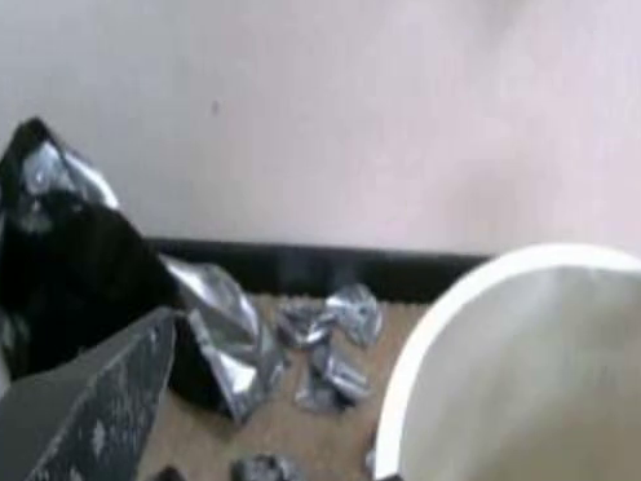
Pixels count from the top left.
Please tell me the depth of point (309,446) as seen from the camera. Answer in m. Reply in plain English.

Point (309,446) appears at a camera distance of 0.572 m.

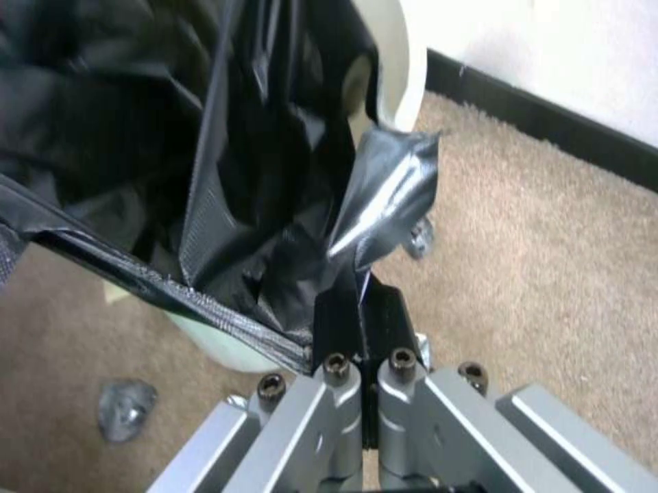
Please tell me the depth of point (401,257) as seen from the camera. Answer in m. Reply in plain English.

Point (401,257) appears at a camera distance of 0.444 m.

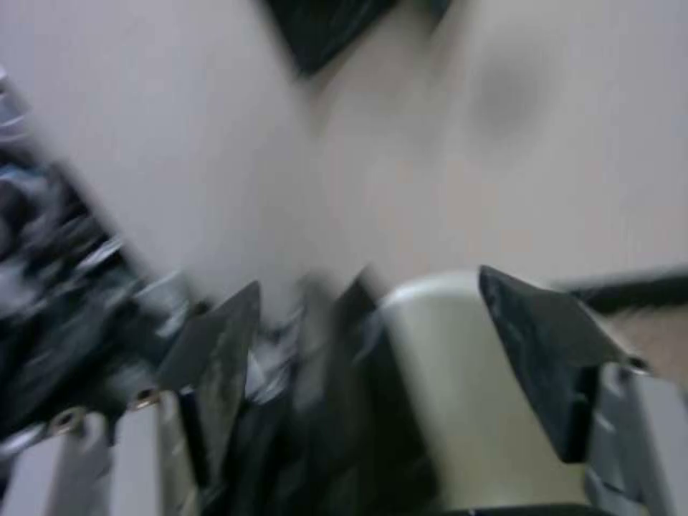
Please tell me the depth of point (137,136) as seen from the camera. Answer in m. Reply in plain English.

Point (137,136) appears at a camera distance of 0.522 m.

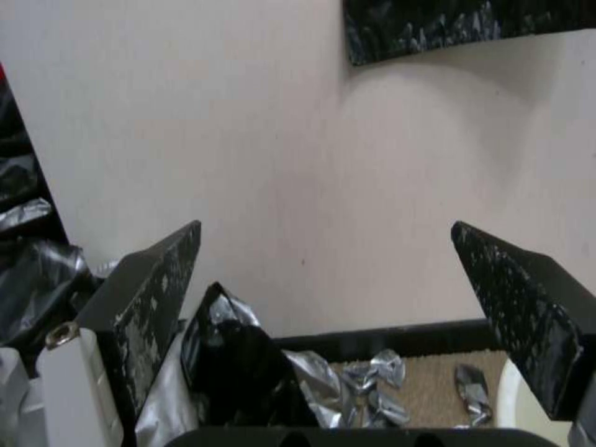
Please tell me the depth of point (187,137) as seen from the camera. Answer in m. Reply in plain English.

Point (187,137) appears at a camera distance of 0.418 m.

